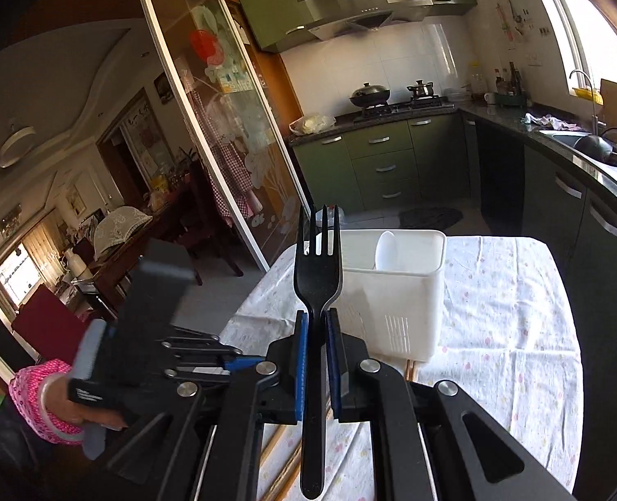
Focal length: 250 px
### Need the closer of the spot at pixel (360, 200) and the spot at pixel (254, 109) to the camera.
The spot at pixel (254, 109)

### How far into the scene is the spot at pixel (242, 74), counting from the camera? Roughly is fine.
About 1.3 m

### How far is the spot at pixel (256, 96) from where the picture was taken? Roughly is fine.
About 1.5 m

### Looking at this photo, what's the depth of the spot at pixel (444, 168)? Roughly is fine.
About 1.6 m

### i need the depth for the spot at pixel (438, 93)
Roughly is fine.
About 1.6 m

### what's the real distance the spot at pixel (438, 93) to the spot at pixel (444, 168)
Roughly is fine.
About 0.8 m

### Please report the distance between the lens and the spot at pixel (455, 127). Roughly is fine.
About 1.4 m

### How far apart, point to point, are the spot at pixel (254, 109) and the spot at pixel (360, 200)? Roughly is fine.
About 1.1 m

